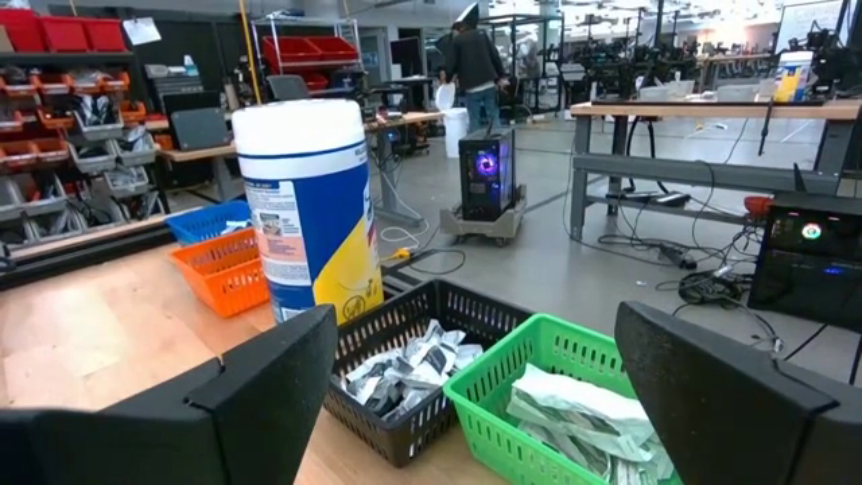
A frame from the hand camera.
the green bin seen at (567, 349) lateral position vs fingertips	9cm right
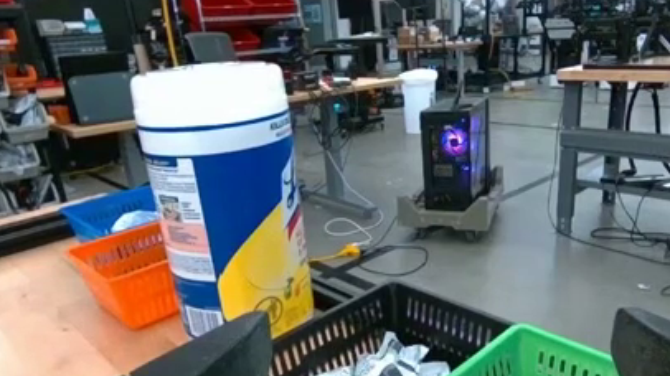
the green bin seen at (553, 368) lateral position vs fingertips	9cm right
